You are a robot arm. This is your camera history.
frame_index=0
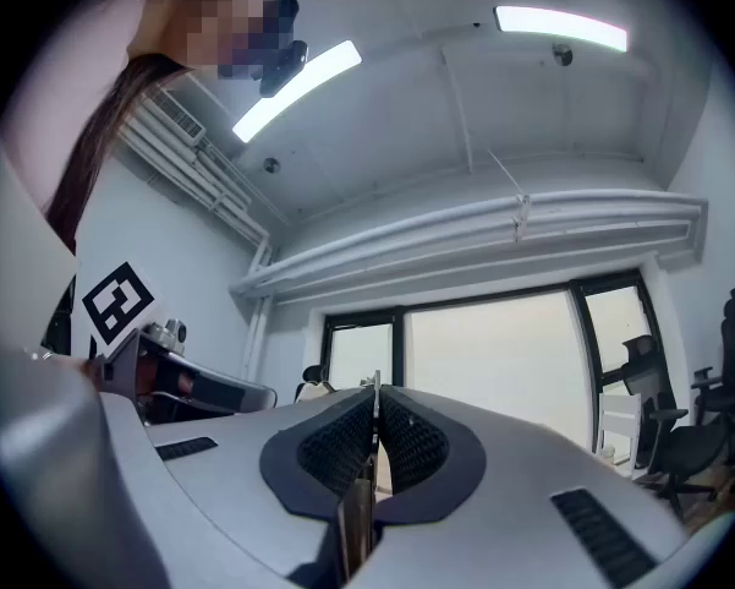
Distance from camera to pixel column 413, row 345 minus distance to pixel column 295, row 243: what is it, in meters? -0.9
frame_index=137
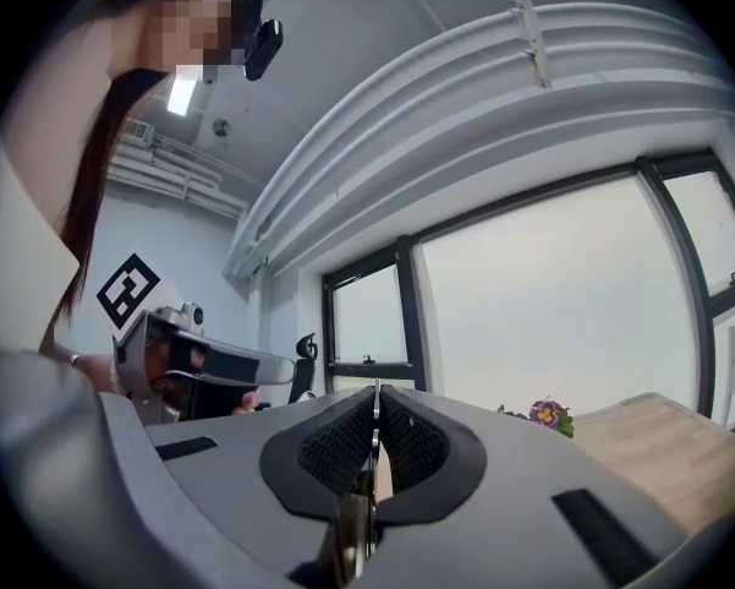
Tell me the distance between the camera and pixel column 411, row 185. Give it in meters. 1.0
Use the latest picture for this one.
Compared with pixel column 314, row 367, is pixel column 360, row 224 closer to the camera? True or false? false
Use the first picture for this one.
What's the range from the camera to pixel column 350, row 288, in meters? 1.9
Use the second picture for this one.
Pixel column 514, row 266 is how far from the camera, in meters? 0.8
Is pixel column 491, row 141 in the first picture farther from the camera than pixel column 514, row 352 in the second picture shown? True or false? true
